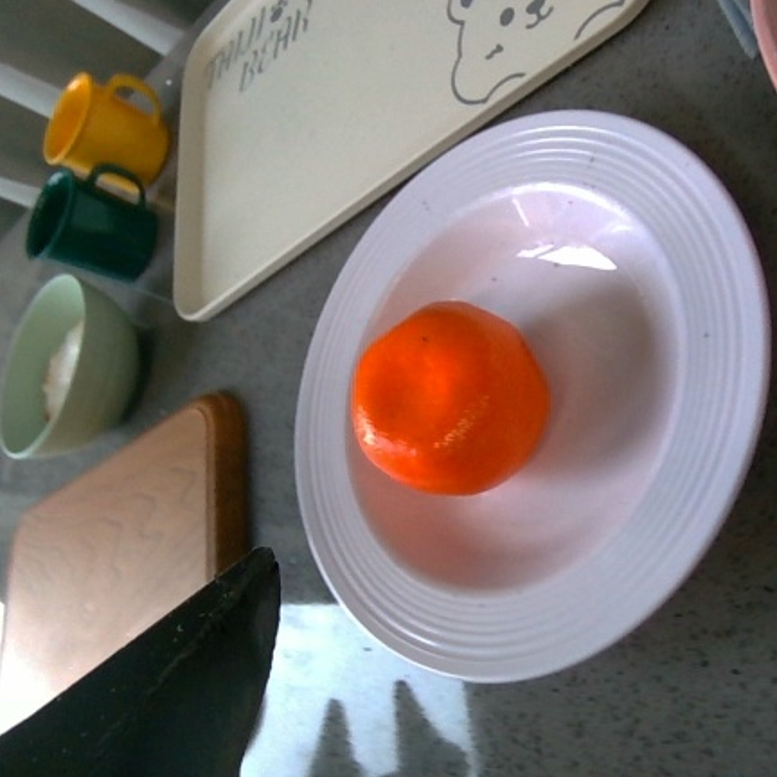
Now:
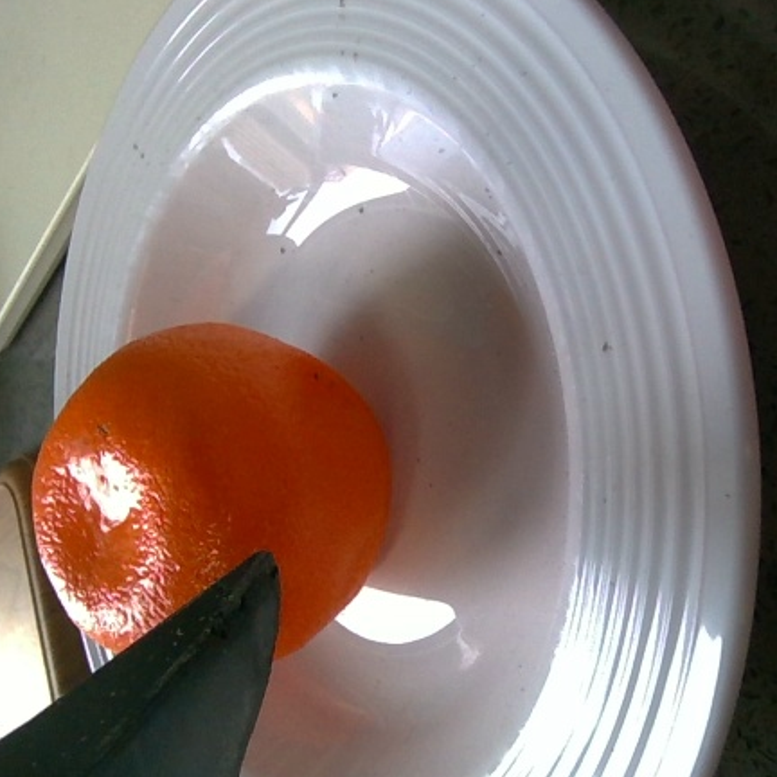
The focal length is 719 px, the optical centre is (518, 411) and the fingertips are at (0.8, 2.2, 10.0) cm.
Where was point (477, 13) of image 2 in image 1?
[669, 184]
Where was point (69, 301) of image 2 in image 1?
[342, 283]
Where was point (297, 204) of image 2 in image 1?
[515, 254]
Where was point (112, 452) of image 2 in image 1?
[427, 354]
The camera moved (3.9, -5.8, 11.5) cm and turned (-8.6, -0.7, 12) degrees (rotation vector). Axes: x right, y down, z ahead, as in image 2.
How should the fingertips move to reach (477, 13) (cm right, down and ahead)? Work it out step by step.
Match in image 1: (669, 184)
Lens distortion: small
With the camera's turn undone = (669, 184) rotated by (8.6, 0.7, -12) degrees = (623, 28)
Parallax in x = 623 - 477 = 146 px
Pixels from centre = 623 - 518 = 105 px
Depth = (focal length * move right - pixels from centre * move ahead) / parallax = (719 * 3.9 - 105 * 11.5) / 146 = (2804.1 - 1207.5) / 146 = 1596.6 / 146 = 10.9 cm
Right of the camera = (x - centre x) * depth / focal length = (477 - 518) * 10.9 / 719 = -0.6 cm
Down from the camera = (y - centre y) * depth / focal length = (13 - 411) * 10.9 / 719 = -6.0 cm
From the fingertips = (right, down, depth) - fingertips = (-0.6, -6.0, 10.9) - (0.8, 2.2, 10.0) = (-1.4, -8.2, 0.9) cm
Would the fingertips close on that exact spot? no
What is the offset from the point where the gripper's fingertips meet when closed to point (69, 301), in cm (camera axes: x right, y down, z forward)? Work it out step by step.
Match in image 1: (342, 283)
Lens distortion: small
With the camera's turn undone = (342, 283) rotated by (8.6, 0.7, -12) degrees = (310, 210)
Parallax in x = 310 - 69 = 241 px
Pixels from centre = 310 - 518 = -208 px
Depth = (focal length * move right - pixels from centre * move ahead) / parallax = (719 * 3.9 - (-208) * 11.5) / 241 = (2804.1 - (-2392)) / 241 = 5196.1 / 241 = 21.6 cm
Right of the camera ~ -13.7 cm
Down from the camera ~ -3.3 cm
From the fingertips = (right, down, depth) - fingertips = (-13.7, -3.3, 21.6) - (0.8, 2.2, 10.0) = (-14.5, -5.5, 11.6) cm
Would the fingertips close on that exact spot? no
